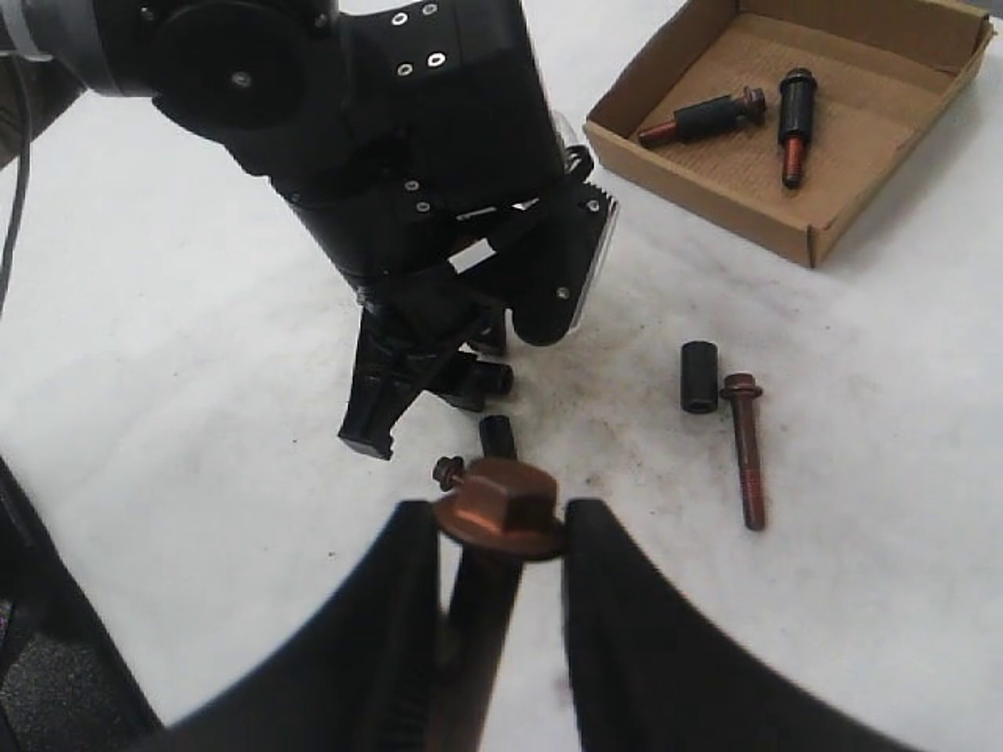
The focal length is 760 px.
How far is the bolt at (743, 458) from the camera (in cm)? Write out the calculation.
Real size ≈ 7.2 cm
Edges: (741, 373), (745, 522)
Size in pixels = √((745 − 741)² + (522 − 373)²) = 149 px
Distance from the camera = focal length × real size ÷ size in pixels = 760 × 7.2 ÷ 149 = 36.7 cm
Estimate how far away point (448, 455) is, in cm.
43.4
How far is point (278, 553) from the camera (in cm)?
44.4
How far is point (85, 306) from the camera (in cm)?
60.2
